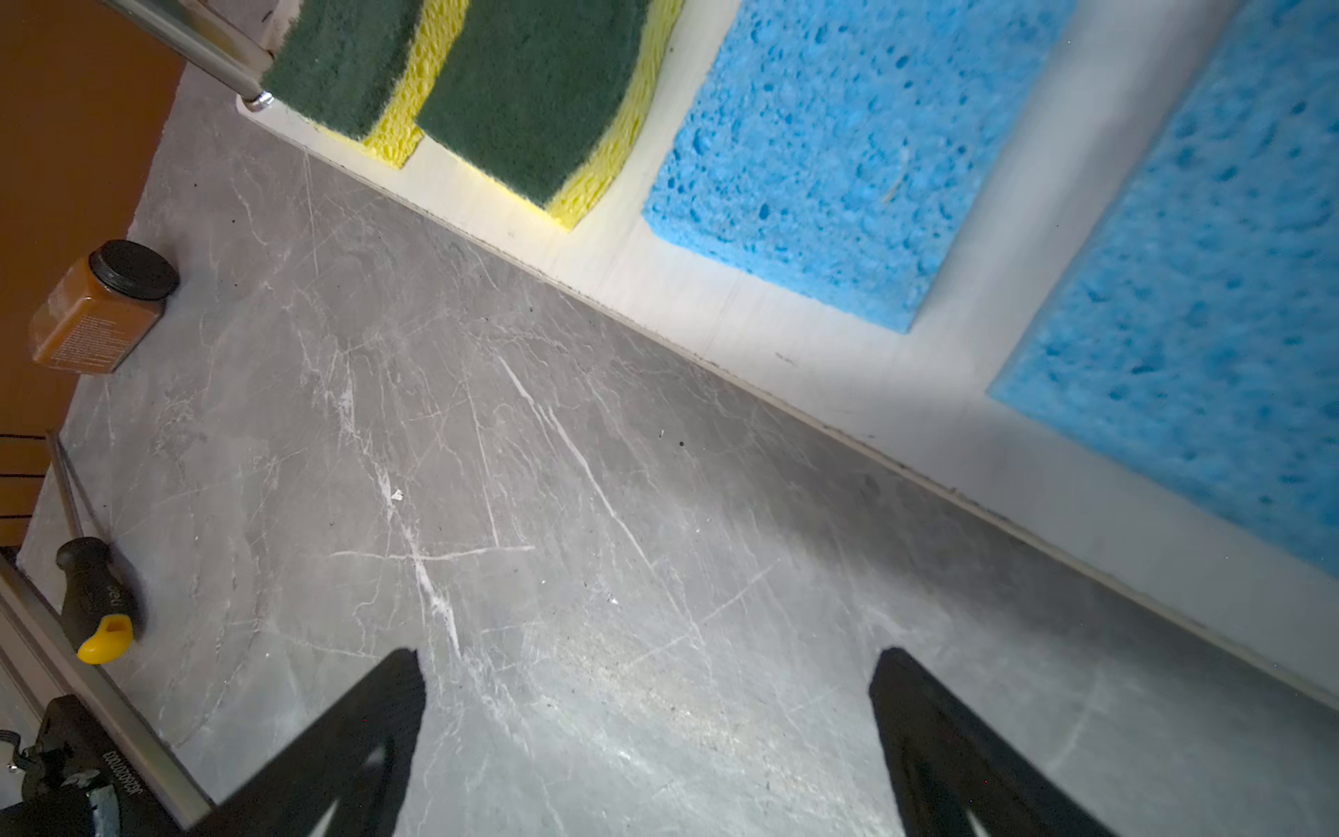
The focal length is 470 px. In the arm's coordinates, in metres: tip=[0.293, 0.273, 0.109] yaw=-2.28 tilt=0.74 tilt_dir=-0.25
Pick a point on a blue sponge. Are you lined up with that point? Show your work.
Blue sponge: at (844, 134)
Spot straight below the gripper: (744, 589)
Error right in the picture ~ 0.045 m
Error up in the picture ~ 0.111 m
Picture right, in the arm's axes = (cos(yaw), sin(yaw)) = (cos(-2.28), sin(-2.28)) = (-0.651, -0.759)
Picture up, in the arm's axes = (-sin(yaw), cos(yaw)) = (0.759, -0.651)
Move = error right * picture right + error up * picture up = 0.045 * (-0.651, -0.759) + 0.111 * (0.759, -0.651) = (0.055, -0.106) m
Goal = tip + move = (0.293, 0.273) + (0.055, -0.106) = (0.348, 0.167) m
Distance to move = sqrt(0.055**2 + (-0.106)**2) = 0.119 m
Lined up (within 0.02 m)? 0.119 >= 0.02, so no
